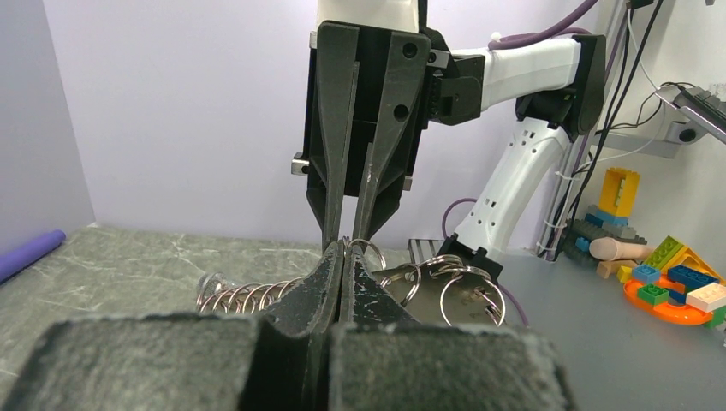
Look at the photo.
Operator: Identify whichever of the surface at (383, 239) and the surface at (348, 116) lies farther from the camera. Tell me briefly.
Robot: That would be the surface at (383, 239).
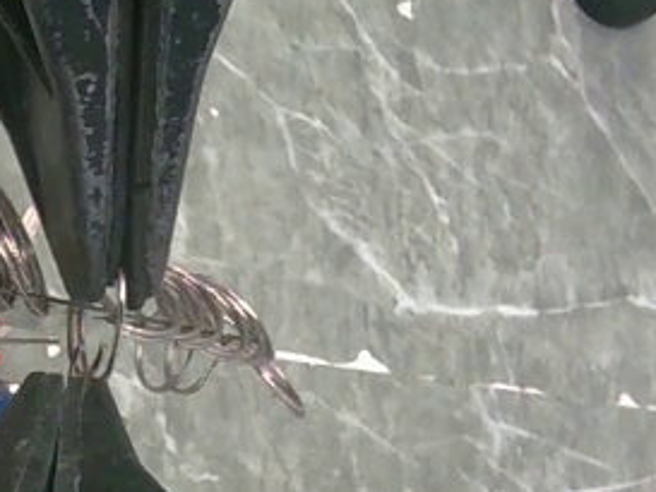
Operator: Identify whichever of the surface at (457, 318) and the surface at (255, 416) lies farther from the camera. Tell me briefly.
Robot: That would be the surface at (457, 318).
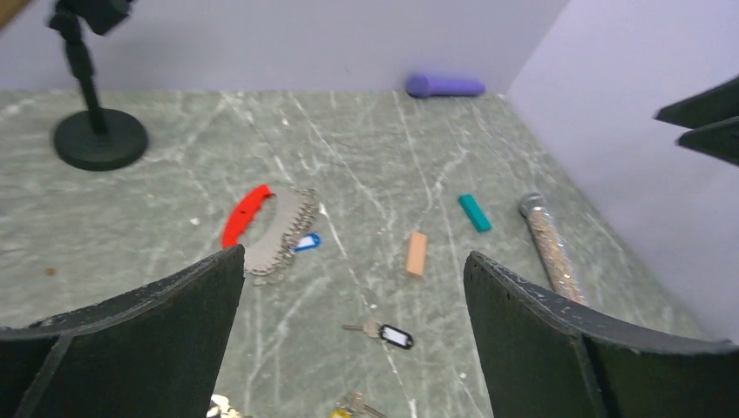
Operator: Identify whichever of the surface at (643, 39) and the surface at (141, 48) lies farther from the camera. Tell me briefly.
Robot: That would be the surface at (643, 39).
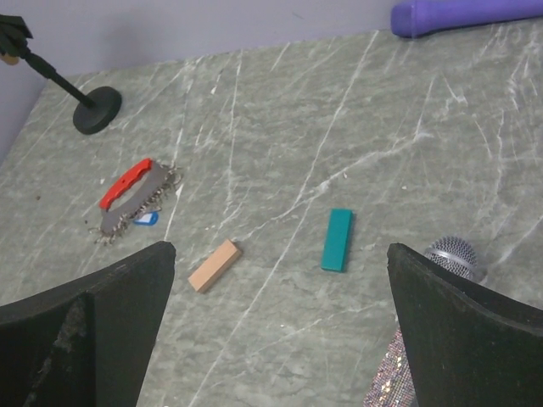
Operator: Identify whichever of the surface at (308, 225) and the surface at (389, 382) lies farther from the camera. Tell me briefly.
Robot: That would be the surface at (308, 225).
